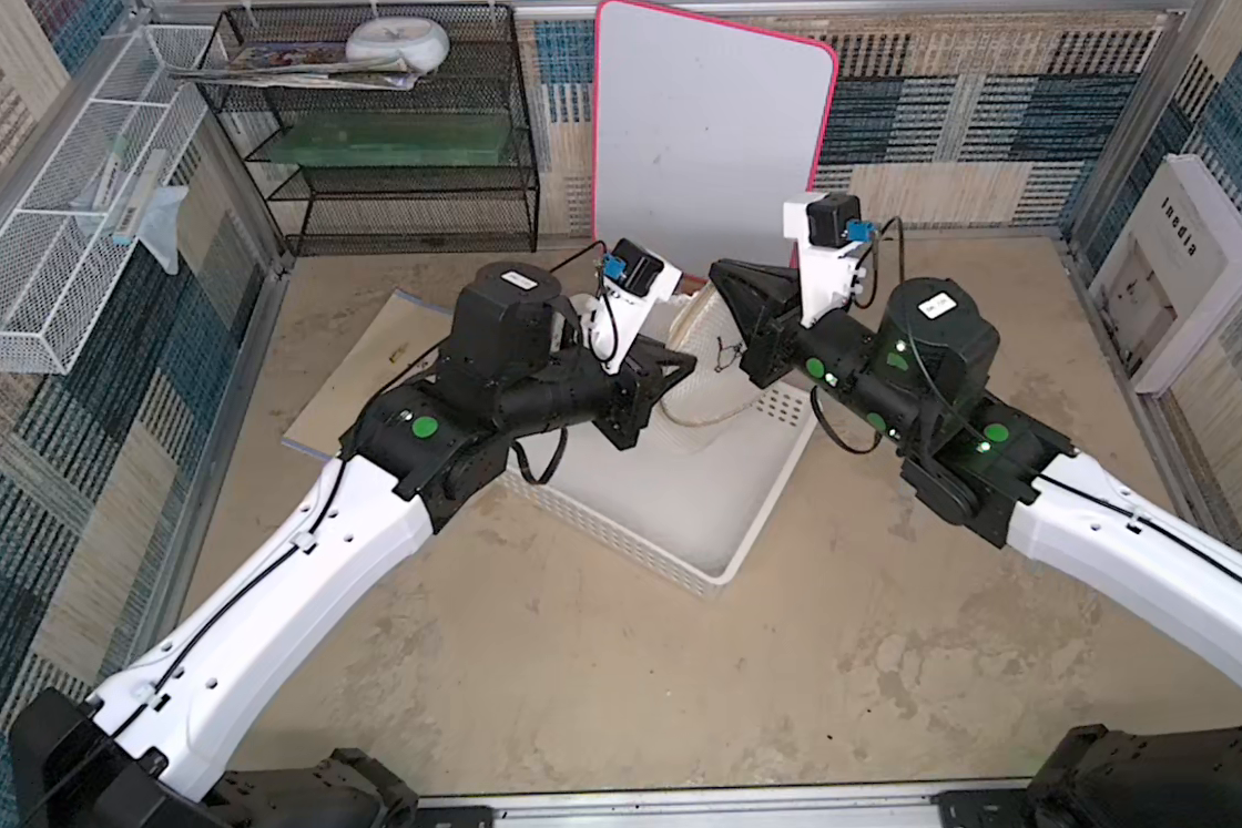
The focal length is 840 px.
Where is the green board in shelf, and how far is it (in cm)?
(307, 140), 100.5 cm
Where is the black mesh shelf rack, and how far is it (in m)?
(362, 136), 1.009 m
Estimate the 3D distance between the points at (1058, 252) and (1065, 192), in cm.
8.7
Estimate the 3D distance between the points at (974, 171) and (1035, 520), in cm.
79.6
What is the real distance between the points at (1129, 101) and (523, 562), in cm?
95.4
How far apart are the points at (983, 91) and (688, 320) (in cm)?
64.5
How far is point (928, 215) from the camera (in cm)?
125.1
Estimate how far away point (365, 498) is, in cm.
48.1
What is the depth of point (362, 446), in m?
0.506
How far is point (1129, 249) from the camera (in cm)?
108.3
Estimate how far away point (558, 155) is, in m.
1.155
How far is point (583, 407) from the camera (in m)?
0.612
